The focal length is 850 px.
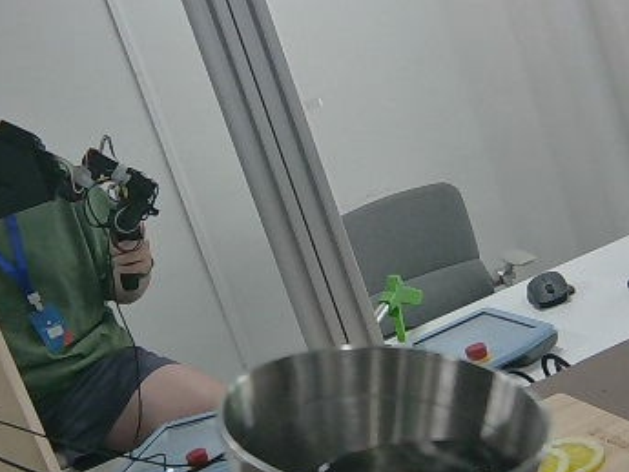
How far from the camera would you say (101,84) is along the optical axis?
251.0cm

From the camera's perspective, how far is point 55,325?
5.465ft

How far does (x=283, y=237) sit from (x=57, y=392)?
105.0cm

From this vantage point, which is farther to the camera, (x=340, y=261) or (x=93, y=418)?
(x=93, y=418)

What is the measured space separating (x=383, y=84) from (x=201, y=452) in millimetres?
1876

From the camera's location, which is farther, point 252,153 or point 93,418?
point 93,418

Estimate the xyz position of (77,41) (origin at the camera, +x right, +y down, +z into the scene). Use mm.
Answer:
(-692, -569, 2491)

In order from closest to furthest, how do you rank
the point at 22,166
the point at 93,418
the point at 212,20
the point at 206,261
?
the point at 212,20 → the point at 22,166 → the point at 93,418 → the point at 206,261

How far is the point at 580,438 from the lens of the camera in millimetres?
606

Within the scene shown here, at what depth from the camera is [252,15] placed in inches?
27.12

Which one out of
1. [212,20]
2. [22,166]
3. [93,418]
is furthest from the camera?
[93,418]

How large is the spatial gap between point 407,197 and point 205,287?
2.251 ft

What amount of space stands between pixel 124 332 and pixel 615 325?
3.297 feet

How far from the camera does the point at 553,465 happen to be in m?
0.57

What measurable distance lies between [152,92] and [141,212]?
128.3 centimetres

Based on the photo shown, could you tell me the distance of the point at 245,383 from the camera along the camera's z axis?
216 millimetres

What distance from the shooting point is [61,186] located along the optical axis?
1277mm

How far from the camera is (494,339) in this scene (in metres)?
1.18

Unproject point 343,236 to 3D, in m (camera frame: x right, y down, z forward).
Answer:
(0.024, 0.000, 0.711)

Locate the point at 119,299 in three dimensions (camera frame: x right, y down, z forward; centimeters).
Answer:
(-38.9, 12.8, 168.7)

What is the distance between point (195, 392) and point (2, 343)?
360 millimetres

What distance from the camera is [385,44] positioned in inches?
108.72
